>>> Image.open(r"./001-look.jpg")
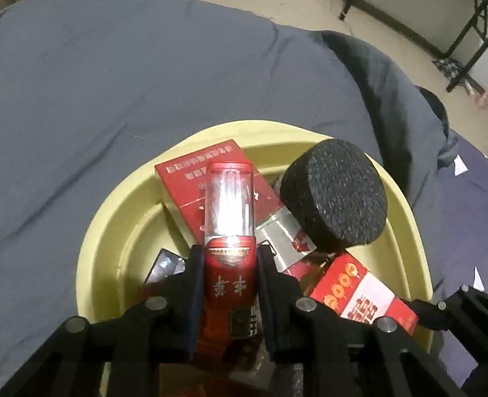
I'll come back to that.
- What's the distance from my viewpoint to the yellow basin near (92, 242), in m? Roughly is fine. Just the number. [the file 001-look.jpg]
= 0.14
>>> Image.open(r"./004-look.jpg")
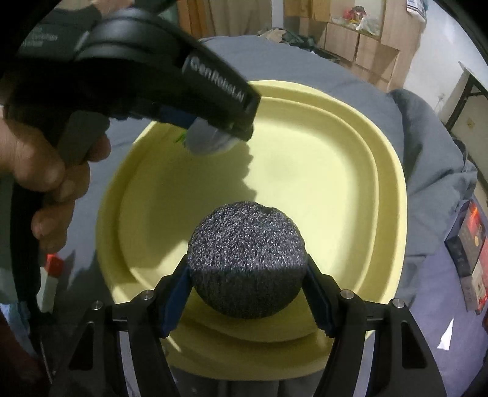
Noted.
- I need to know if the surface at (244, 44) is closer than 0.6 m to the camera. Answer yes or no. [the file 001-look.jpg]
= Yes
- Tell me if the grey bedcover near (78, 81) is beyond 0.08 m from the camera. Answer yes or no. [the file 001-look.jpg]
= Yes
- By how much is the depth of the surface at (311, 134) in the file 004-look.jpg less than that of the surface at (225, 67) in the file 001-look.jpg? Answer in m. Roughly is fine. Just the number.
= 0.07
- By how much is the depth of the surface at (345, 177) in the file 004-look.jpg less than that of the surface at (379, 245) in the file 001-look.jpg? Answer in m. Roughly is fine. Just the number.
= 0.06
